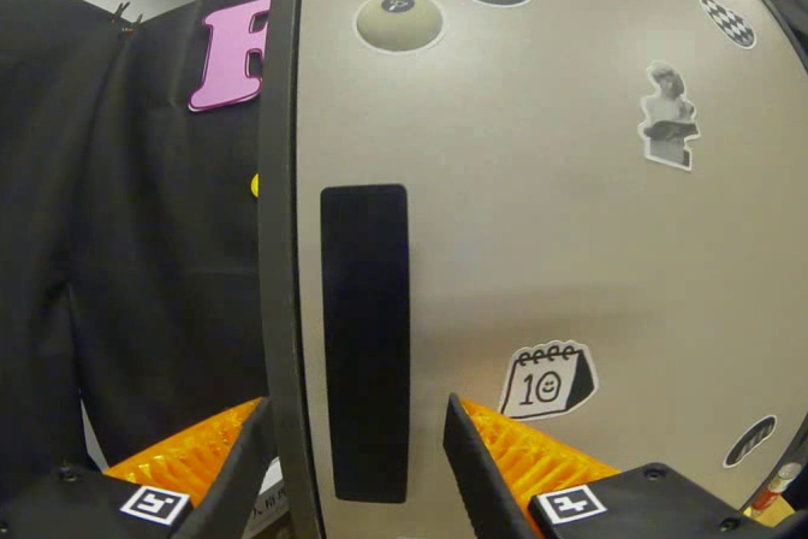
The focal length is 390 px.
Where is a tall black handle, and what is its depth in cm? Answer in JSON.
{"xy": [364, 341], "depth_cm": 16.3}
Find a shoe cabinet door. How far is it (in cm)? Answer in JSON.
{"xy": [623, 256], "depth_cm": 15.0}
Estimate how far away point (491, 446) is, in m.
0.108
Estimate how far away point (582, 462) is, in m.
0.087
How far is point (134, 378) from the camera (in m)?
0.740
